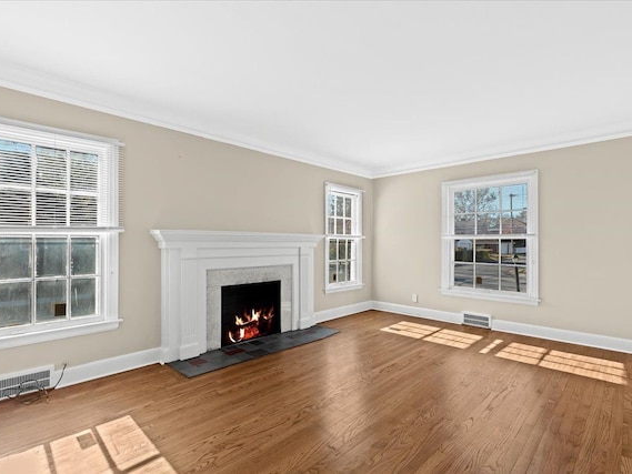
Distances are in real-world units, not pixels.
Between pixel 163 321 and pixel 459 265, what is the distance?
14.1 feet

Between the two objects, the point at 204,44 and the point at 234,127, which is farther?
the point at 234,127

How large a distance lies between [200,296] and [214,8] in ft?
9.32

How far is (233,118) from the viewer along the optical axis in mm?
3875

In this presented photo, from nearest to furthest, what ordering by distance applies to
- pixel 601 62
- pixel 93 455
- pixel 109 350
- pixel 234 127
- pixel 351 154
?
pixel 93 455
pixel 601 62
pixel 109 350
pixel 234 127
pixel 351 154

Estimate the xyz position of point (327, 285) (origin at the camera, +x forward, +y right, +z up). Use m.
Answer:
(5.67, 0.19, -0.80)

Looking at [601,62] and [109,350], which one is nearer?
[601,62]

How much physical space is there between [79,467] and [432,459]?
2.09 meters

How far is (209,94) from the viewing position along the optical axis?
3285mm

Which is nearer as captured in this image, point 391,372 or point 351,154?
point 391,372

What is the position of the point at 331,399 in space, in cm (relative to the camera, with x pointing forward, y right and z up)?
(288, 13, -135)

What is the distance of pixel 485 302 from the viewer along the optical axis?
5.11 metres

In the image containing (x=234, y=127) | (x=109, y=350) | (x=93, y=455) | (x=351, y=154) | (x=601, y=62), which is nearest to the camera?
(x=93, y=455)

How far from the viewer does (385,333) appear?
191 inches

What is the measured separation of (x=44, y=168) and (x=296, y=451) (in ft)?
10.2

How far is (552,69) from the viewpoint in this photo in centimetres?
272

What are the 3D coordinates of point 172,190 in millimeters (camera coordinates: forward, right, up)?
(3817, -1576, 514)

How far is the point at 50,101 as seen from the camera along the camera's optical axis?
3.06 metres

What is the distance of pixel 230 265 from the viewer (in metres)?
4.22

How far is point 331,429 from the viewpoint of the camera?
242 cm

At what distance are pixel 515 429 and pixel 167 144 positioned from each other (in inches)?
161

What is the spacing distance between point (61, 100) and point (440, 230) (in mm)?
5077

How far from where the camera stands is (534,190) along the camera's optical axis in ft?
15.2
